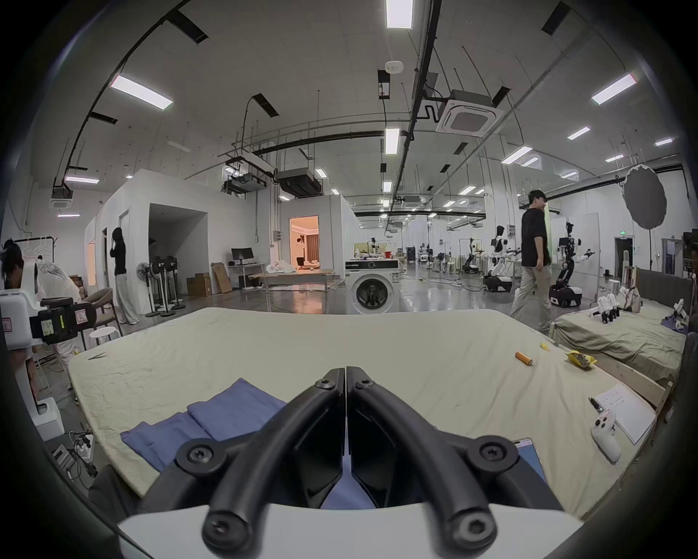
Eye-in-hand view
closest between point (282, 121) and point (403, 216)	point (282, 121)
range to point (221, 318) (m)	1.07
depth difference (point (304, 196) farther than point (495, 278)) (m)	3.11
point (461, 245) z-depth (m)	7.69
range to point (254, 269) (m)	6.49
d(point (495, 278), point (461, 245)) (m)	4.19
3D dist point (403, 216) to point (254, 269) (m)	6.15
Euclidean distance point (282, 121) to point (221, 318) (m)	6.76
